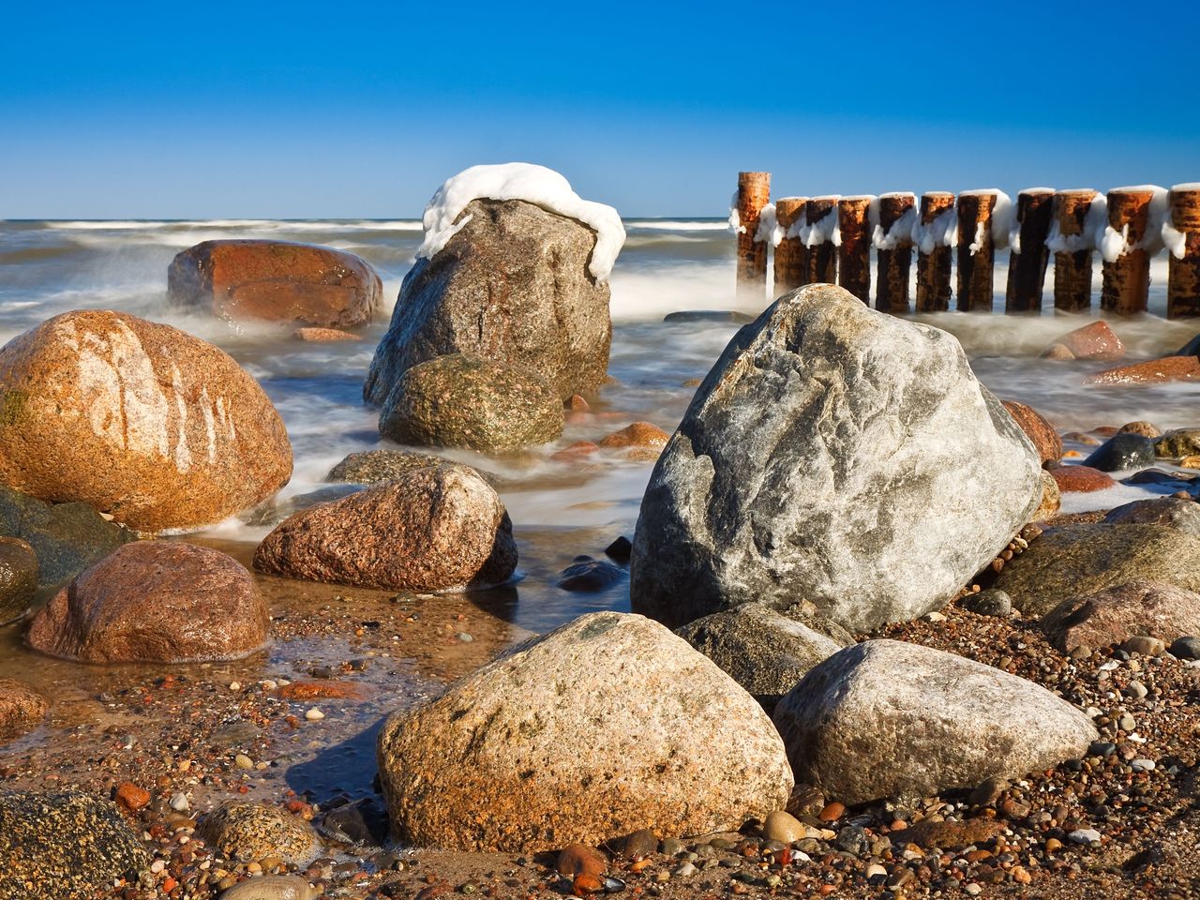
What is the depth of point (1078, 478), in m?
7.008
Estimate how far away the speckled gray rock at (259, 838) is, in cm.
315.2
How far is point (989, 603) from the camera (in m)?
4.777
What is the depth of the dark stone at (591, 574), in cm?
571.9
